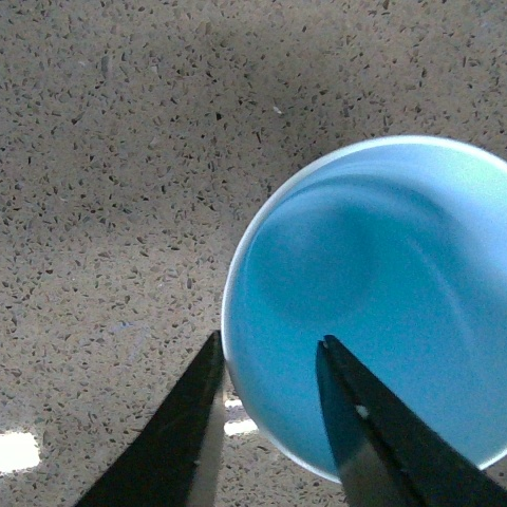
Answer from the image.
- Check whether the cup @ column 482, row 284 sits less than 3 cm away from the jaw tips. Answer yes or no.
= no
